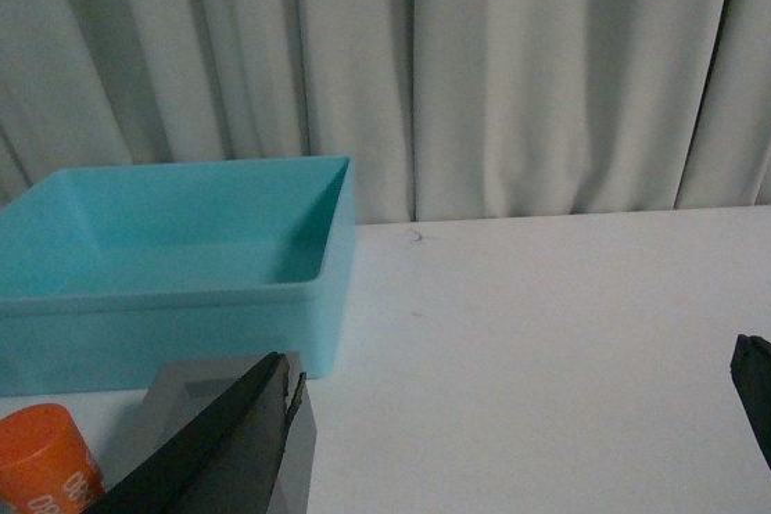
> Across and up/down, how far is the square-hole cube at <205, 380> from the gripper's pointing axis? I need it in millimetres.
Shift 161 millimetres to the left and 187 millimetres down.
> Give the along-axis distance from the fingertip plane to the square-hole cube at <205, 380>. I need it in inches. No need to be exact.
About 7 inches along the axis.
